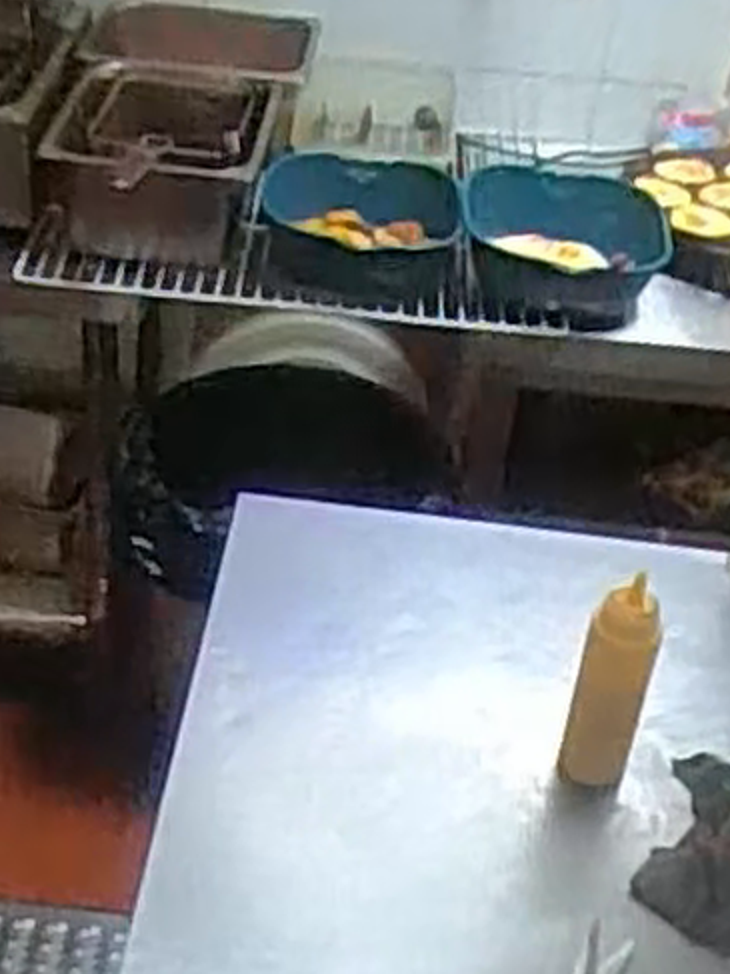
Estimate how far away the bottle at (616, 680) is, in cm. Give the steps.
Endpoints: (642, 571), (583, 788)
Actual span: about 15.9 cm
Span in the image = sqrt((642 - 583)^2 + (788 - 571)^2) = 225 px
Focal length: about 1480 px
Distance from the camera = focal length * actual span / span in the image = 1480 * 15.9 / 225 = 104.6 cm
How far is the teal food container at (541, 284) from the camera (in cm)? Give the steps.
Endpoints: (468, 246), (673, 246)
Actual span: about 26.2 cm
Span in the image = 673 - 468 = 205 px
Distance from the camera = focal length * actual span / span in the image = 1480 * 26.2 / 205 = 189.2 cm
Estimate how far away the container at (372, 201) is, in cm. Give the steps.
Endpoints: (258, 192), (461, 216)
Actual span: about 26.0 cm
Span in the image = sqrt((461 - 258)^2 + (216 - 192)^2) = 204 px
Distance from the camera = focal length * actual span / span in the image = 1480 * 26.0 / 204 = 188.6 cm
